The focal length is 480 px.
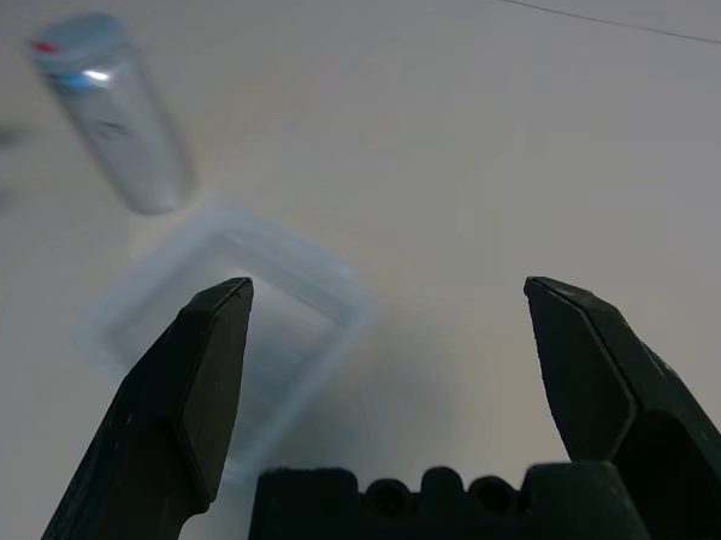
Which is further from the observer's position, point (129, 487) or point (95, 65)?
point (95, 65)

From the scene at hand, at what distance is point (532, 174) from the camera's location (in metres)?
0.321

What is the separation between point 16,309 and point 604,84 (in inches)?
17.78

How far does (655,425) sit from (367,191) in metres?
0.265

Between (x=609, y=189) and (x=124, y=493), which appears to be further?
(x=609, y=189)

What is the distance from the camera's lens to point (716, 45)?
395mm

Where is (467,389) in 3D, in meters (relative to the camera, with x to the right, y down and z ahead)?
(0.052, 0.058, 0.234)

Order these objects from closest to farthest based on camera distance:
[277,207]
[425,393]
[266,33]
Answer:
[425,393] < [277,207] < [266,33]

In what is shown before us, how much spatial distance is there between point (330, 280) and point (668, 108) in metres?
0.284

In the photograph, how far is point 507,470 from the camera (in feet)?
0.684

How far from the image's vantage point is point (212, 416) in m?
0.094

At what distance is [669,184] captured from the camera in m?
0.305

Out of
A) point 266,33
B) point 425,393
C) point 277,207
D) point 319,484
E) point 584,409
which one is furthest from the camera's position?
point 266,33

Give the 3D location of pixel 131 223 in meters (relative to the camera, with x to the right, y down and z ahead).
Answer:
(-0.162, -0.033, 0.331)

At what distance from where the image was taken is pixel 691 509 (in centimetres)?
7.1

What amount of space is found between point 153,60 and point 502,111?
13.92 inches

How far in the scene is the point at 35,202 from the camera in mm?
357

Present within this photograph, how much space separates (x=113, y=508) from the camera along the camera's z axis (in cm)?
6.6

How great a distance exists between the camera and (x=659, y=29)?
41.9 centimetres

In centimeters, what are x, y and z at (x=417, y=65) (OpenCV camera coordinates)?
(5.0, -18.2, 42.1)

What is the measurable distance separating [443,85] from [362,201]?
149 millimetres

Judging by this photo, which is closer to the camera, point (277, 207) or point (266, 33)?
point (277, 207)

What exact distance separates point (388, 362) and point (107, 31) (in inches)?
9.50
